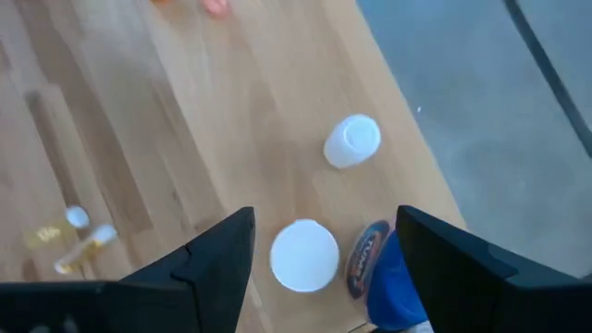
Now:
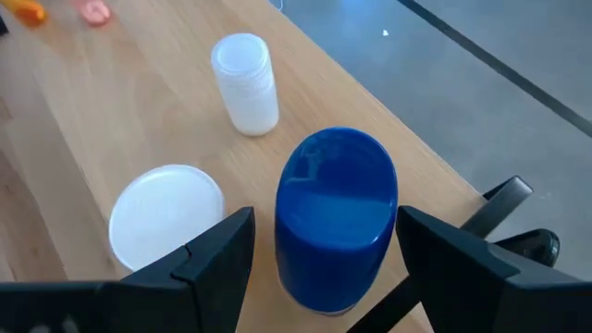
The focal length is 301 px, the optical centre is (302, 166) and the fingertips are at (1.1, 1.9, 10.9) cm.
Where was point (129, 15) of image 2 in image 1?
[244, 13]
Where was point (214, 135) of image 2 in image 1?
[307, 158]
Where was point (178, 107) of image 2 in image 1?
[281, 125]
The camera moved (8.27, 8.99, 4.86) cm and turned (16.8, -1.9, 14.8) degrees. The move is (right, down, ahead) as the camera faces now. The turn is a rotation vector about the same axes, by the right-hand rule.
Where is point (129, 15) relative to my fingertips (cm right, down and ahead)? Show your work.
Same point in image 1: (244, 13)
Lens distortion: small
With the camera's turn undone = (244, 13) rotated by (-16.8, 1.9, -14.8) degrees = (236, 128)
Parallax in y = 128 - 15 = 113 px
Pixels from centre = 128 - 166 = -38 px
Depth = (focal length * move down - pixels from centre * move ahead) / parallax = (301 * 8.99 - (-38) * 4.86) / 113 = (2705.99 - (-184.68)) / 113 = 2890.67 / 113 = 25.6 cm
Right of the camera ~ -15.0 cm
Down from the camera ~ -13.0 cm
From the fingertips = (right, down, depth) - fingertips = (-15.0, -13.0, 25.6) - (1.1, 1.9, 10.9) = (-16.1, -14.9, 14.7) cm
If I closed now, would that point be between the fingertips? no
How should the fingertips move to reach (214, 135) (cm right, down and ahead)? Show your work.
Same point in image 1: (307, 158)
Lens distortion: small
With the camera's turn undone = (307, 158) rotated by (-16.8, 1.9, -14.8) degrees = (327, 245)
Parallax in x = 327 - 214 = 113 px
Pixels from centre = 327 - 302 = 25 px
Depth = (focal length * move right - pixels from centre * move ahead) / parallax = (301 * 8.27 - 25 * 4.86) / 113 = (2489.27 - 121.5) / 113 = 2367.77 / 113 = 21.0 cm
Right of the camera = (x - centre x) * depth / focal length = (214 - 302) * 21.0 / 301 = -6.1 cm
Down from the camera = (y - centre y) * depth / focal length = (135 - 166) * 21.0 / 301 = -2.2 cm
From the fingertips = (right, down, depth) - fingertips = (-6.1, -2.2, 21.0) - (1.1, 1.9, 10.9) = (-7.2, -4.1, 10.1) cm
If I closed now, would that point be between the fingertips? no
